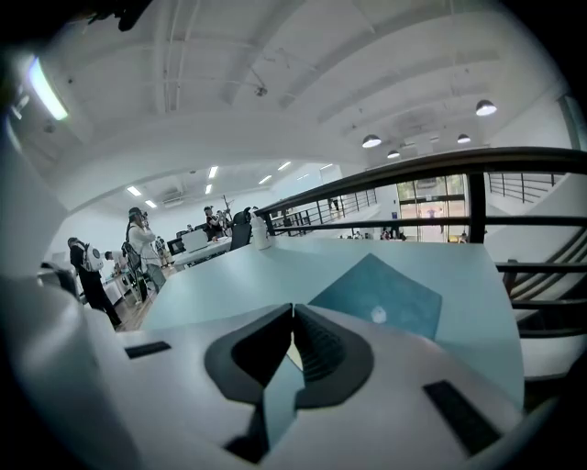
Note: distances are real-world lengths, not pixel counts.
Input: From the spot at pixel (308, 266), how far is the spot at pixel (340, 135)? Tell me briefly.
Output: Close to 19.8 ft.
Input: The spot at pixel (356, 184) is how far from the camera? Tell me briefly.
Output: It's about 1.8 ft away.
Input: Measure the straight-line distance from the spot at pixel (184, 238) to the spot at pixel (351, 148). Tell me briefly.
Output: My estimate is 21.4 ft.
Input: what is distance of the spot at pixel (390, 130) to the camera
Tell me briefly.
Output: About 12.9 ft from the camera.
Input: How far do you reckon the spot at pixel (390, 130) is from the spot at pixel (356, 184)? Tell me briefly.
Output: approx 20.2 ft
Input: distance camera the spot at pixel (351, 148)
Tell me briefly.
Output: Maybe 16.8 ft.
Input: I'd like the distance from the camera to the spot at pixel (340, 135). Tell me briefly.
Output: Looks like 14.9 ft.
